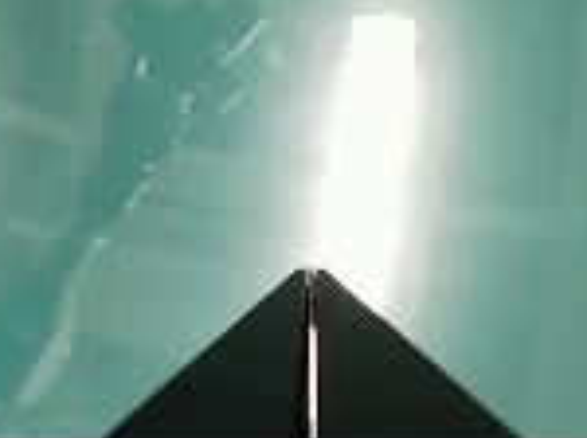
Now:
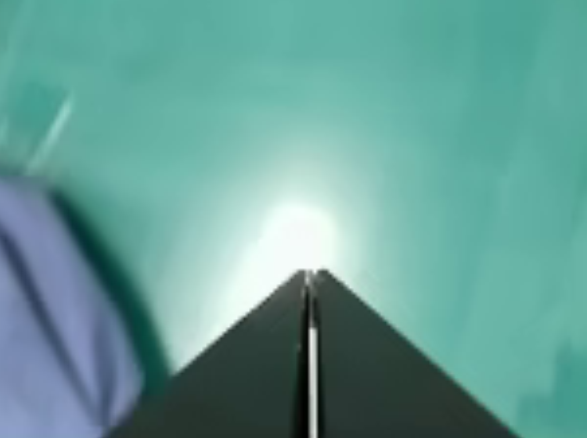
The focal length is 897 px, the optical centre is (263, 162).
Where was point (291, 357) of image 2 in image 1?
on the gripper
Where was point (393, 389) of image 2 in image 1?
on the gripper
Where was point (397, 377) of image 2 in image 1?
on the gripper
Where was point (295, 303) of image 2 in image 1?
on the gripper
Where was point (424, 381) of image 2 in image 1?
on the gripper
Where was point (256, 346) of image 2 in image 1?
on the gripper
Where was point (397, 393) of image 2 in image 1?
on the gripper
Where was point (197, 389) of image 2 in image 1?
on the gripper
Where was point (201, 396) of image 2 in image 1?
on the gripper
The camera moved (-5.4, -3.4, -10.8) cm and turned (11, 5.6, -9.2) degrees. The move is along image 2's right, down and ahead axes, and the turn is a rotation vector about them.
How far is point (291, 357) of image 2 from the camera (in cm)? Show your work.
Same point in image 1: it moves with the camera, so can't triangulate
Depth by eye ≈ 12.7 cm
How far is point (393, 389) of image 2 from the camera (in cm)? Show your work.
Same point in image 1: it moves with the camera, so can't triangulate
Depth by eye ≈ 11.9 cm
